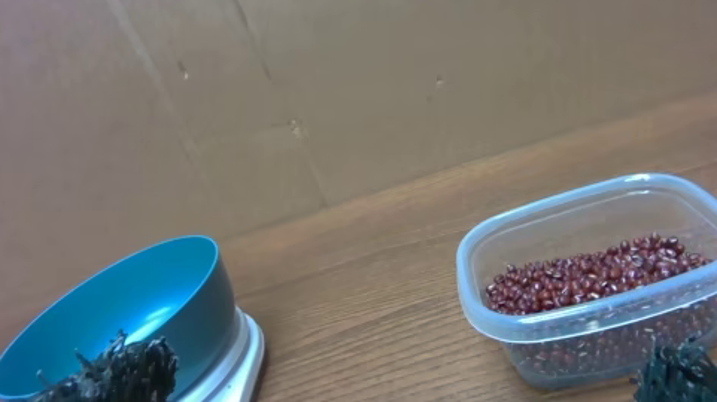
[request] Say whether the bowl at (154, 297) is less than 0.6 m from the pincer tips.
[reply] yes
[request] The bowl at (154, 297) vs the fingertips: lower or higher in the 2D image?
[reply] higher
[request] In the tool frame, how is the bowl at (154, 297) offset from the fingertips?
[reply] left: 0.235 m, down: 0.198 m and forward: 0.285 m
